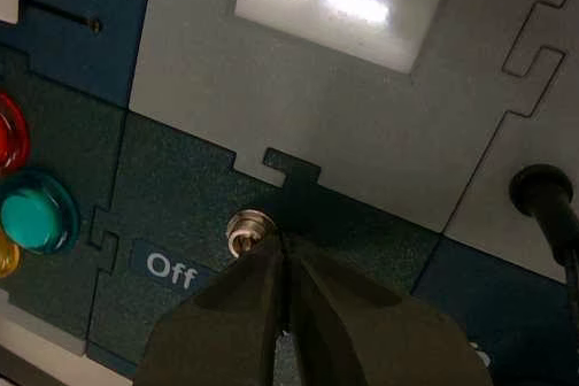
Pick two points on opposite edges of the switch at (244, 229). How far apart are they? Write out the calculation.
True span ≈ 1.5 cm
Edges: (228, 242), (266, 214)
Span in pixels = √((266 − 228)² + (242 − 214)²) = 47 px
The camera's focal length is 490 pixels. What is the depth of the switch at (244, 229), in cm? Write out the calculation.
Distance from the camera = focal length × true span / span in pixels = 490 × 1.5 / 47 = 15.6 cm
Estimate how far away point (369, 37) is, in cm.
12.3
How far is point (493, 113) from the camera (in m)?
0.119
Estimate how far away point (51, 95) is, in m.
0.157
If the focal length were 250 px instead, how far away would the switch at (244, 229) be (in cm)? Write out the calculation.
Distance from the camera = focal length × true span / span in pixels = 250 × 1.5 / 47 = 8.0 cm
